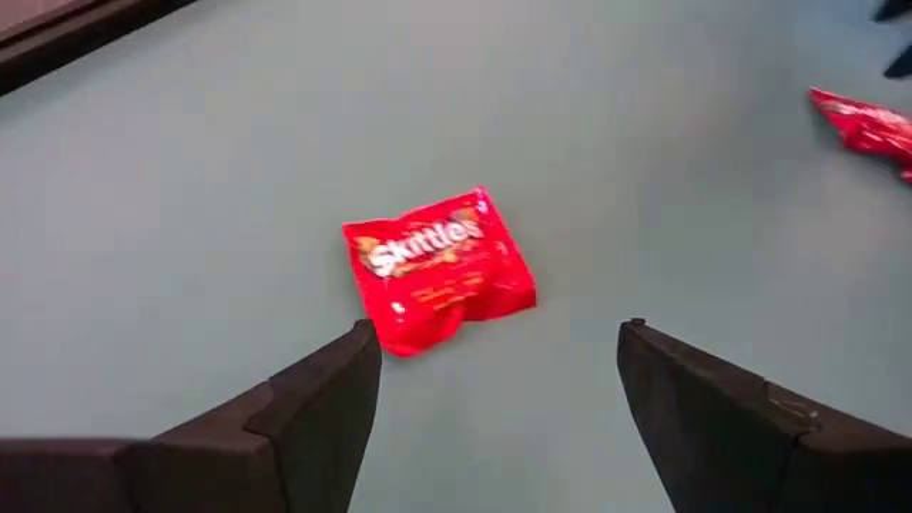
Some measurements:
The red wrapper at pixel column 438, row 265 is approximately 8 cm in width.
The camera depth at the red wrapper at pixel column 438, row 265 is 22 cm.
